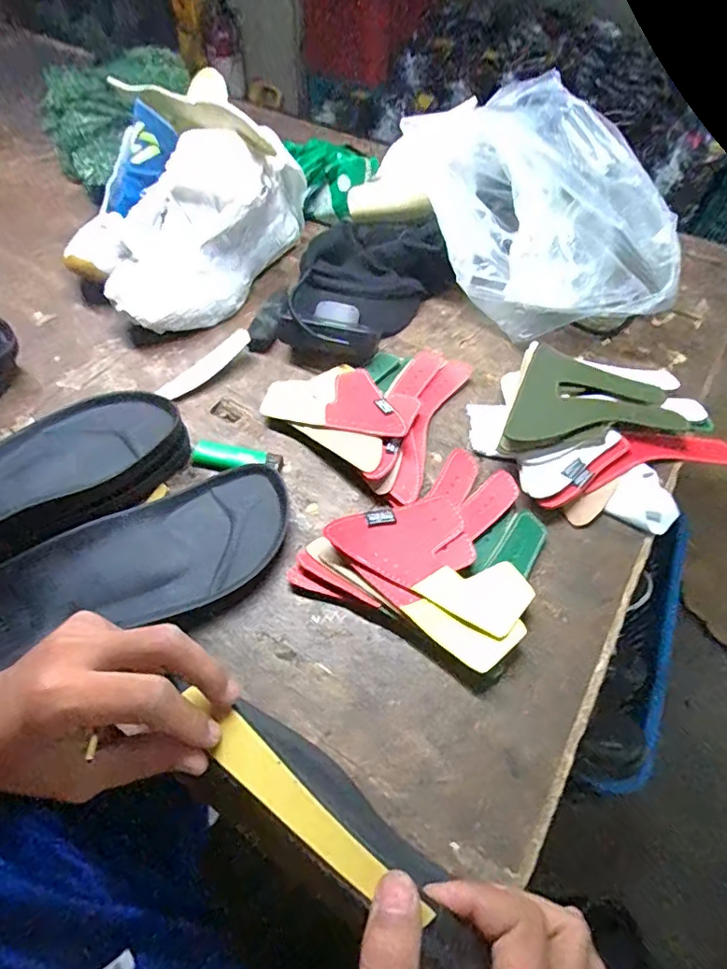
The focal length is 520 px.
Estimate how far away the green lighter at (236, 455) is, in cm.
47.5
